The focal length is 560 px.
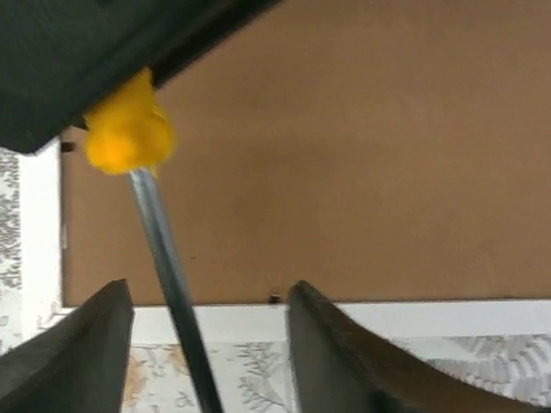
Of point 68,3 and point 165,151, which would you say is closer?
point 68,3

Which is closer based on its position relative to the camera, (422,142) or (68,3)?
(68,3)

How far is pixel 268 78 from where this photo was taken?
0.26 m

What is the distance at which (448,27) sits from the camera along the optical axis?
0.28 metres

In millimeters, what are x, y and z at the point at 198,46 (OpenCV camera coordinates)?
(-14, -29, 102)

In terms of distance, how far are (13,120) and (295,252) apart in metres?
0.19

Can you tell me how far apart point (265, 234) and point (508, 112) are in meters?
0.13

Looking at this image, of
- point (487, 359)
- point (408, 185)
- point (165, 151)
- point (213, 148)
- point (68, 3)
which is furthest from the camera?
point (487, 359)

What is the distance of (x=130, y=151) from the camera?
0.319ft

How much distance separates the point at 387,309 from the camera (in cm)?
27.8

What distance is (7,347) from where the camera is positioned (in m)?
0.26

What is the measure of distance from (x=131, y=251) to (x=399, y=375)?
7.29 inches

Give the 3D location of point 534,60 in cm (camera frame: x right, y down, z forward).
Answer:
(12.5, -7.1, 29.1)

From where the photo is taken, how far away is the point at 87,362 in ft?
0.35

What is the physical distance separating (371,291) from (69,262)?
0.14 meters

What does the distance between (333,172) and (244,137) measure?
0.04 meters

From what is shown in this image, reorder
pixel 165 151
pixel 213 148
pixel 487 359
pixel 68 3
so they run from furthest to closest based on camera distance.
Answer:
pixel 487 359 > pixel 213 148 > pixel 165 151 > pixel 68 3

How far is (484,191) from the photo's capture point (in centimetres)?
28.9

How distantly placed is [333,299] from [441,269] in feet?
0.18

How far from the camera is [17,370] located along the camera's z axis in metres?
0.08

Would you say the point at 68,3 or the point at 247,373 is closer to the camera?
the point at 68,3

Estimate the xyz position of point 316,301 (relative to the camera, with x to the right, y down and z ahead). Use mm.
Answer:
(9, 22, 129)

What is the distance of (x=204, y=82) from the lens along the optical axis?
0.25 metres
